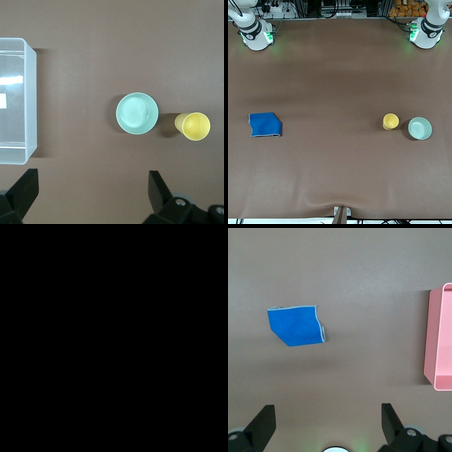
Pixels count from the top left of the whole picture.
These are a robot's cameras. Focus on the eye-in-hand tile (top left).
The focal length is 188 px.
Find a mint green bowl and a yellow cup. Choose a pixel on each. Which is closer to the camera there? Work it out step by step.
Mint green bowl: at (137, 113), depth ≈ 57.8 cm
Yellow cup: at (195, 126), depth ≈ 52.3 cm
Compare the depths: 52.3 < 57.8
Answer: yellow cup
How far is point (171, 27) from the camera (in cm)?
56.1
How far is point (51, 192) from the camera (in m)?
0.591
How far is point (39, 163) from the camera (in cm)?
58.3
